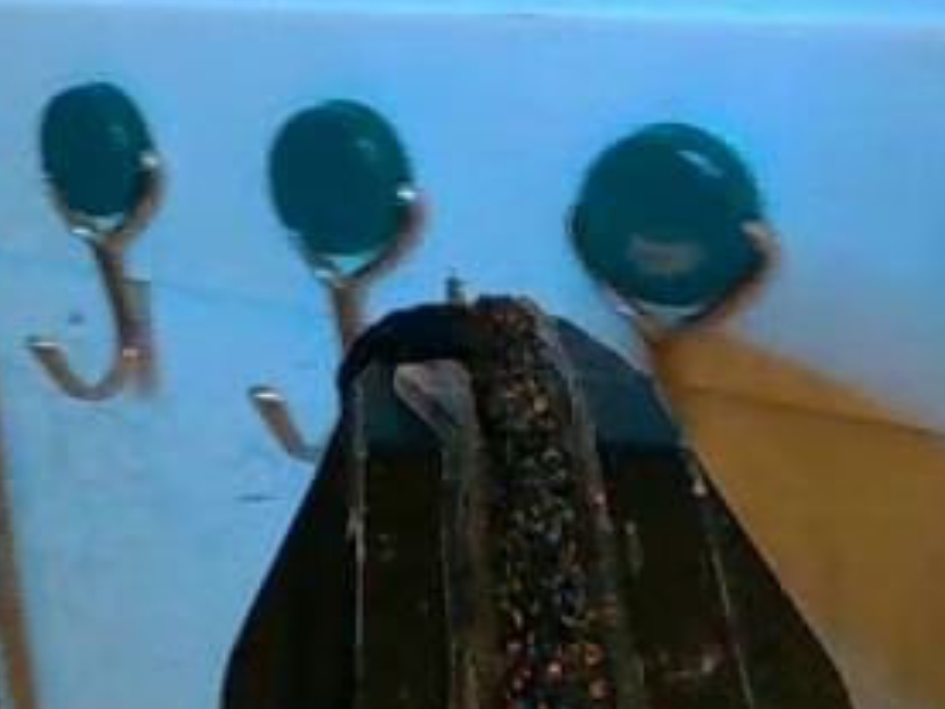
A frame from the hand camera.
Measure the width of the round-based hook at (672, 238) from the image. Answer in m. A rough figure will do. Just about 0.02 m.
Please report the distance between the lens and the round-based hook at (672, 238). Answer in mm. 140 mm.
